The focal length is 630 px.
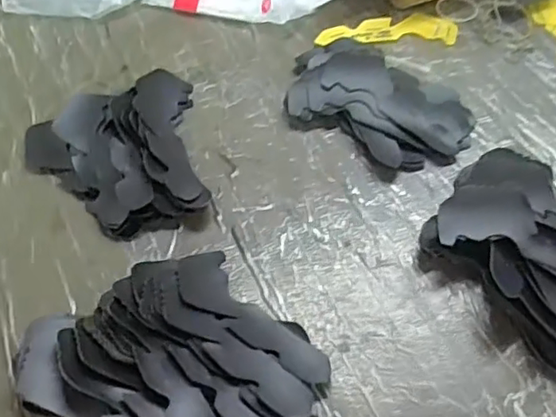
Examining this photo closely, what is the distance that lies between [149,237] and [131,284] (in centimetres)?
5.7

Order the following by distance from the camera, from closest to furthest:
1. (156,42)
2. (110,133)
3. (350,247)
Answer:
(350,247), (110,133), (156,42)

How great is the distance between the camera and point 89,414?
0.399 m

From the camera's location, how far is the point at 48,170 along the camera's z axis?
56.1cm

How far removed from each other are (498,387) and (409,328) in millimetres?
73

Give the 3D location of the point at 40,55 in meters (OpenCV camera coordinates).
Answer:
(-0.238, -0.154, 0.643)

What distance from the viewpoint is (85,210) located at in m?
0.533

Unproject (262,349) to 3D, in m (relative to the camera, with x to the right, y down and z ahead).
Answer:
(-0.010, 0.097, 0.438)

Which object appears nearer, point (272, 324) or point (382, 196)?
point (272, 324)

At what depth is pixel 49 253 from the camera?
50.8cm

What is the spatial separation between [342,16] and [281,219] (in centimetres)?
26.7

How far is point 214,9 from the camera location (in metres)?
0.665

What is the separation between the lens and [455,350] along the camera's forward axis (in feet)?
1.456

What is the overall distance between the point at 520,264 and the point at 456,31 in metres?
0.298

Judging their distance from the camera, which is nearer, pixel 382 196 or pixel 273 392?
pixel 273 392

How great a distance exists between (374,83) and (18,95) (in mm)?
335

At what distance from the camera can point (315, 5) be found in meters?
0.682

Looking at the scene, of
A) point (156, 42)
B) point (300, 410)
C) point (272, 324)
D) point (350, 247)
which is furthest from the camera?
point (156, 42)

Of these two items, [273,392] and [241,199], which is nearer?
[273,392]

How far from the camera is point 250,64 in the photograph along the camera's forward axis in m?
0.628

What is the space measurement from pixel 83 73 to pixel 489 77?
15.68 inches

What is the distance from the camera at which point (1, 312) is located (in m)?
0.479

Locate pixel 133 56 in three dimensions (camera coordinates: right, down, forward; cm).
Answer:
(-14.4, -15.2, 63.6)
